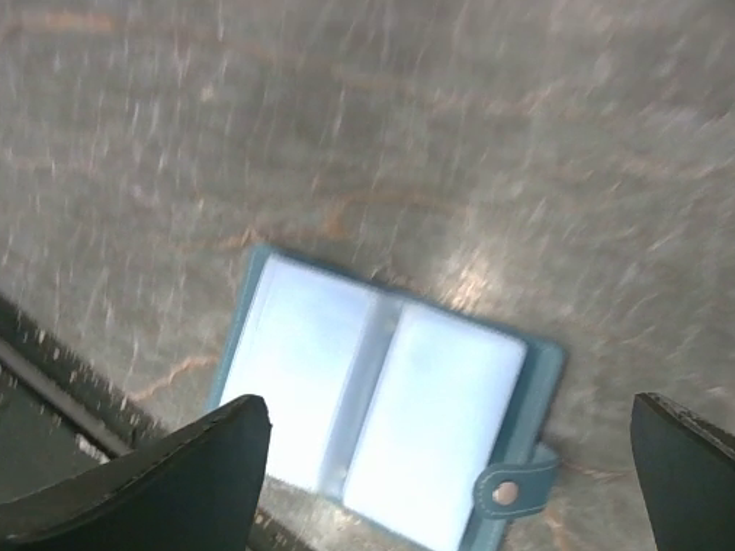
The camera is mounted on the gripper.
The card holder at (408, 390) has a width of 99 mm.
